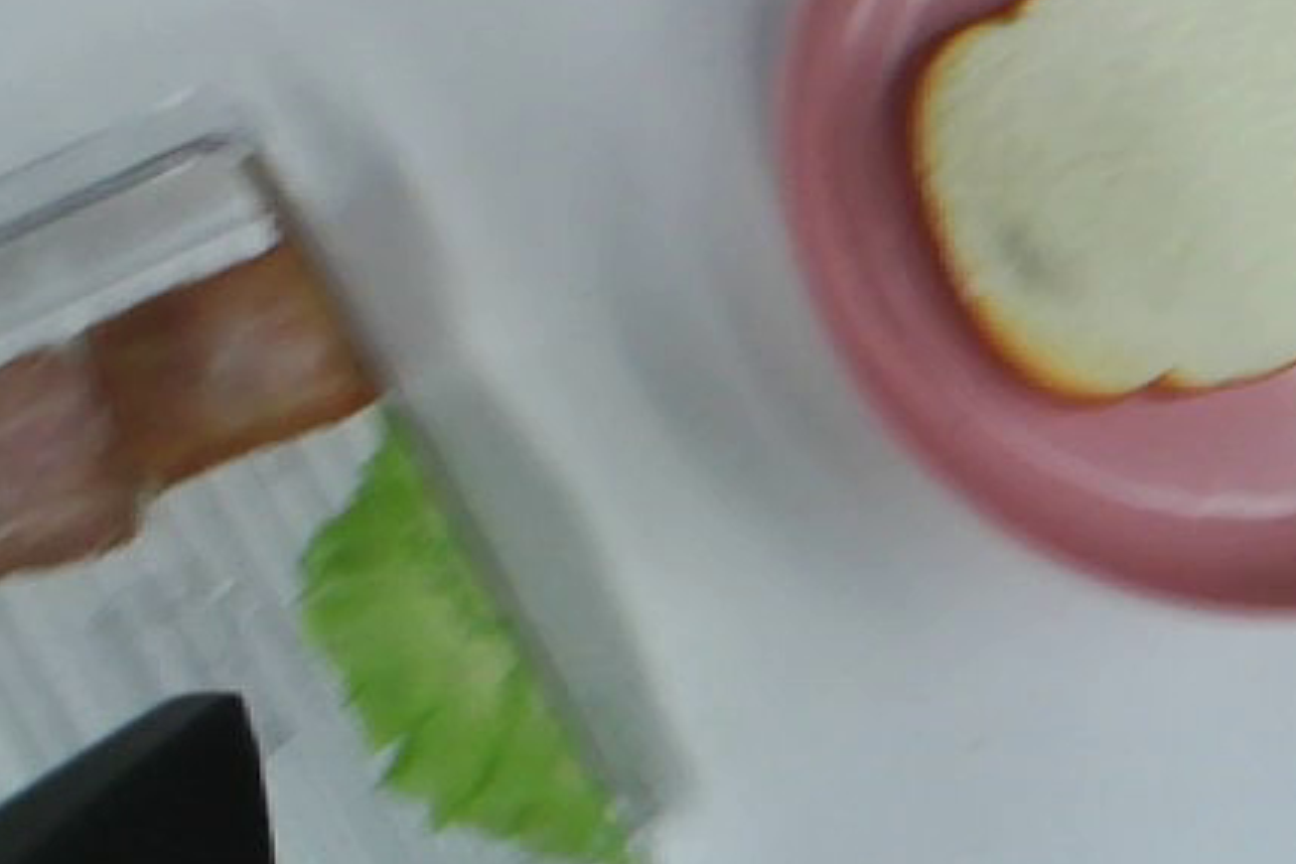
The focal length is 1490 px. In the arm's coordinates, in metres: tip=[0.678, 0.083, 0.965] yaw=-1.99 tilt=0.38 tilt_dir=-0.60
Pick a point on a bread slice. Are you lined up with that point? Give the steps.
Bread slice: pixel (1209, 161)
Where the gripper would land: (762, 538)
Error right in the image ~ 0.097 m
Error up in the image ~ 0.088 m
Image right, in the arm's axes = (cos(yaw), sin(yaw)) = (cos(-1.99), sin(-1.99)) = (-0.407, -0.913)
Image up, in the arm's axes = (-sin(yaw), cos(yaw)) = (0.913, -0.407)
Move = error right * image right + error up * image up = 0.097 * (-0.407, -0.913) + 0.088 * (0.913, -0.407) = (0.041, -0.124) m
Target = tip + move = (0.678, 0.083) + (0.041, -0.124) = (0.719, -0.041) m
Distance to move = sqrt(0.041**2 + (-0.124)**2) = 0.131 m
Lined up (within 0.02 m)? 0.131 >= 0.02, so no
